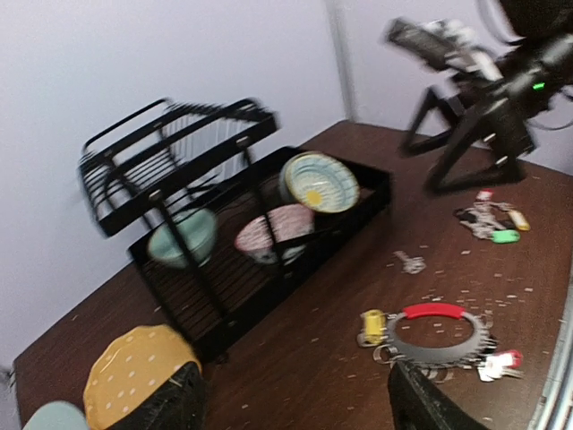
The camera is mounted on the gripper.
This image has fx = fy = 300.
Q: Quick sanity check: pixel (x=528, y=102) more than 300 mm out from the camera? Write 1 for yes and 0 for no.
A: 0
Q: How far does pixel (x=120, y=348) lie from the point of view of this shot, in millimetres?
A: 386
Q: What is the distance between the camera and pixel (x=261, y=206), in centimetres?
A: 31.6
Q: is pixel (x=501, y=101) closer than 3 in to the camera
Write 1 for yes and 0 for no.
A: 0
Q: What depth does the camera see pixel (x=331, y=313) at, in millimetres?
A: 390
